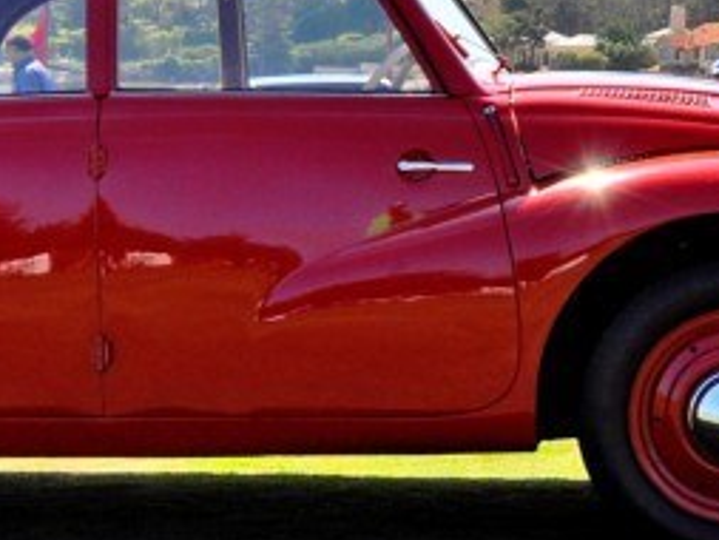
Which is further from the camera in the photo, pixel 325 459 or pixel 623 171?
pixel 325 459

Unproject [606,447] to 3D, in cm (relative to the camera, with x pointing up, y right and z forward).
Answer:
(-45, 62, 612)

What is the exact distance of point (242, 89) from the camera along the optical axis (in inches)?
249

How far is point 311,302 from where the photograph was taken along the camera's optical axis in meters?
6.10

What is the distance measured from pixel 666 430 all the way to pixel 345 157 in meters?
1.06

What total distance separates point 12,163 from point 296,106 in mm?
753

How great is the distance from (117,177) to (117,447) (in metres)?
0.71

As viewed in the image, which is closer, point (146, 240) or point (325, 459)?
point (146, 240)

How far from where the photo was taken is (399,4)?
20.8ft

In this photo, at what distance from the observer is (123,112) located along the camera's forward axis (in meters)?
6.21

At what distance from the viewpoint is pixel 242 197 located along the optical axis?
6.12 m

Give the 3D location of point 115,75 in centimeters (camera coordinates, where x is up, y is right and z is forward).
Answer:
(52, -65, 630)

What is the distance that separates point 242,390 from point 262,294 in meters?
0.25

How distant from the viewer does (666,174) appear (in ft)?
20.1

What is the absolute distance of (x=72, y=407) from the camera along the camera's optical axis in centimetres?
617

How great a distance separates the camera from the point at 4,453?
633 centimetres

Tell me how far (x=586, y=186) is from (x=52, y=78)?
144 centimetres

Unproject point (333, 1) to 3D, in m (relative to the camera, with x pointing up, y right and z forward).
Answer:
(0.71, -0.07, 6.35)

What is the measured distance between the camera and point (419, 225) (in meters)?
6.12

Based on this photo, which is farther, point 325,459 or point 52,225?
point 325,459

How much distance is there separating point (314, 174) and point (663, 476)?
1.16 meters
